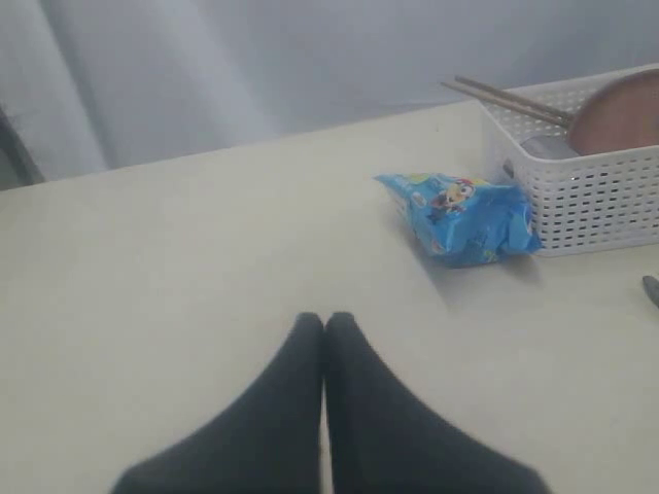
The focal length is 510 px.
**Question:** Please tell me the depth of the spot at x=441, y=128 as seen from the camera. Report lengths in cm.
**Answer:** 67.9

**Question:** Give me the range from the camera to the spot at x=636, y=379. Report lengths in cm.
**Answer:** 31.5

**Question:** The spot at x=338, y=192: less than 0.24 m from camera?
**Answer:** no

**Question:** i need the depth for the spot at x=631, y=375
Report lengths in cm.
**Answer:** 31.8

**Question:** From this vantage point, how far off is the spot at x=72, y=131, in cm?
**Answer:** 85.7

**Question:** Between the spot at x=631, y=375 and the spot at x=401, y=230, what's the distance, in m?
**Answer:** 0.225

